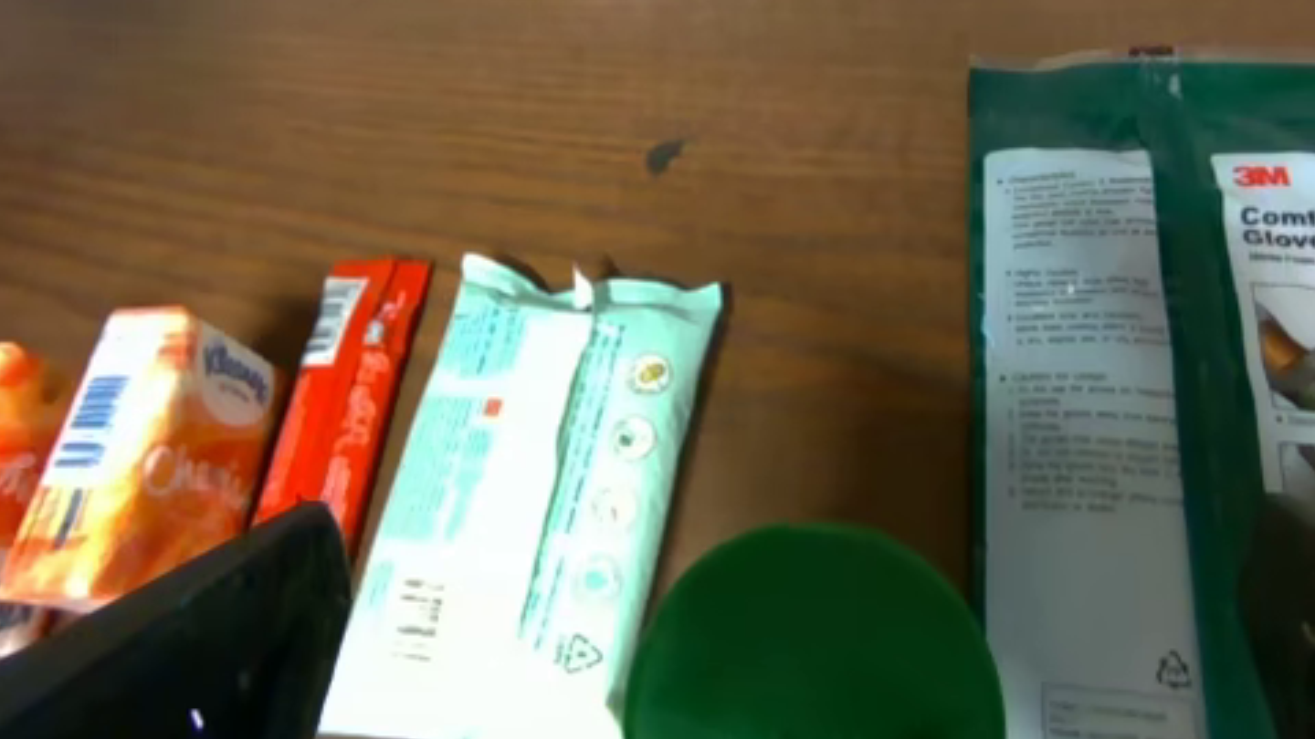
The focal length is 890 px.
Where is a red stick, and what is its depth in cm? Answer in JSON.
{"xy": [354, 411], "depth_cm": 26.5}
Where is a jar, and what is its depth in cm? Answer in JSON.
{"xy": [817, 658], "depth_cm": 15.3}
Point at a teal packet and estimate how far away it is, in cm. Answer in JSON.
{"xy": [530, 491], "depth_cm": 23.5}
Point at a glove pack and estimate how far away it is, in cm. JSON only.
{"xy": [1201, 398], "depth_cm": 23.6}
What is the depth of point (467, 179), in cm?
31.3
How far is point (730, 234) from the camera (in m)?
0.293
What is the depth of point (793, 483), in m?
0.252
